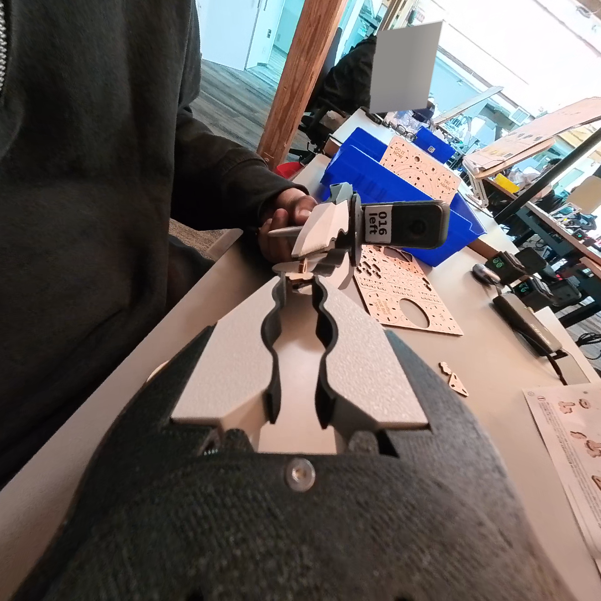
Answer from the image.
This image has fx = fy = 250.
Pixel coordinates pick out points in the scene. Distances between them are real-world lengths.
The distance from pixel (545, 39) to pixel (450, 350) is 22.0 ft.
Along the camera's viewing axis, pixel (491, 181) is 11.0 ft out.
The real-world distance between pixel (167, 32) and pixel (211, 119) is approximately 8.8 ft.
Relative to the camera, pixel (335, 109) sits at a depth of 6.0 ft.
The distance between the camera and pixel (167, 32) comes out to 0.6 ft.
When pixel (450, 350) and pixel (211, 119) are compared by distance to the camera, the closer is pixel (450, 350).
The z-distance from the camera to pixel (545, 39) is 13.2 ft.
